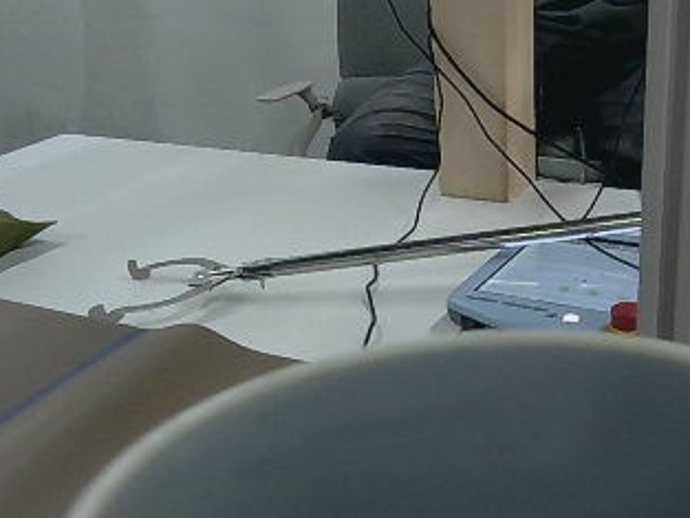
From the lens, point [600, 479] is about 14.3 cm away.
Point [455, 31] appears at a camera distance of 119.0 cm.
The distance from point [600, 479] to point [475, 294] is 78.9 cm.
